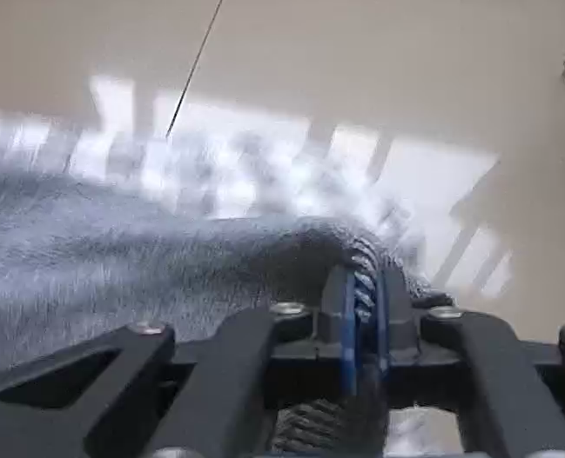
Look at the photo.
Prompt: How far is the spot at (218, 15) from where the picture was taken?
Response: 1068 millimetres

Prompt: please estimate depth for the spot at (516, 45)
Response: 1137 millimetres

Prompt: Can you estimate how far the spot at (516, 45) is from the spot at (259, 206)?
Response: 1025 millimetres

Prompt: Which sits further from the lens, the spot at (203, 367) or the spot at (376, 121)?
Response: the spot at (376, 121)

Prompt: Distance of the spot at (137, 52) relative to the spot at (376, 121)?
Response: 392 millimetres

